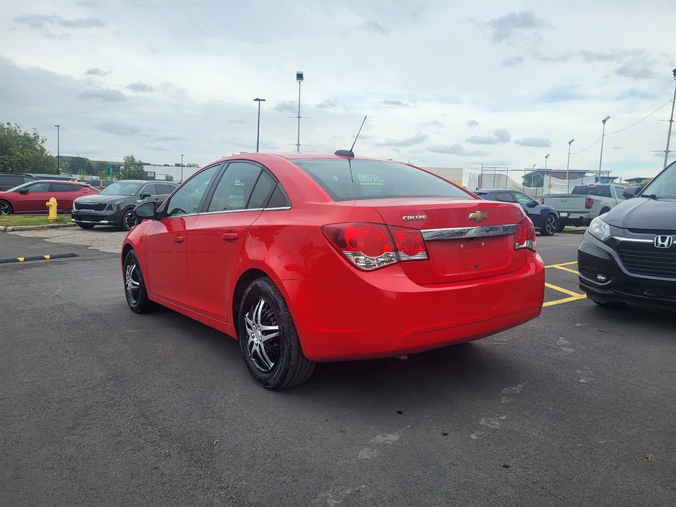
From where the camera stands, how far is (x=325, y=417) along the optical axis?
10.5ft

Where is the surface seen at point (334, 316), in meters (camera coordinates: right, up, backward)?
(-0.02, -0.35, -3.15)

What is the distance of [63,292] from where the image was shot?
6879 millimetres

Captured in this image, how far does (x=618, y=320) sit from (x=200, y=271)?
160 inches

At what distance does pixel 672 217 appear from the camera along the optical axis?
16.5 feet

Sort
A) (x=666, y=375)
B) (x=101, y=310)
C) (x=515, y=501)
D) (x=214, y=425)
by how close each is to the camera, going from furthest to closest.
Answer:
1. (x=101, y=310)
2. (x=666, y=375)
3. (x=214, y=425)
4. (x=515, y=501)

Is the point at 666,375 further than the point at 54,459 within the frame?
Yes

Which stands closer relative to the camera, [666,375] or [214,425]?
[214,425]

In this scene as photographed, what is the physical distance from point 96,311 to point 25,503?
12.3 ft

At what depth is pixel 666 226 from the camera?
4.99m

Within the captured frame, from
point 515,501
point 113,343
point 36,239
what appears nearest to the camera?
point 515,501

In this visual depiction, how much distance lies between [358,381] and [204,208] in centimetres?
190

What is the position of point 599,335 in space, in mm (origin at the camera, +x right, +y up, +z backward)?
(2326, -729, -4984)

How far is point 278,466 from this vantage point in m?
2.65

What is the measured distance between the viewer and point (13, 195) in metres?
21.2

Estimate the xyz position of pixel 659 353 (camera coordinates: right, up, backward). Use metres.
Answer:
(2.55, -0.79, -4.45)

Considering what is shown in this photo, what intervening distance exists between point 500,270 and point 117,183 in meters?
17.0

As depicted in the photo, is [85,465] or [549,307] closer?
[85,465]

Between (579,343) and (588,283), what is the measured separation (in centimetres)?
106

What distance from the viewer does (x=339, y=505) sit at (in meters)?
2.33

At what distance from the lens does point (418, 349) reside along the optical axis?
3184 mm

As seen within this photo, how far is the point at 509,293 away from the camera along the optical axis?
3.51 m

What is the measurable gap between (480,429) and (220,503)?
1.44 metres
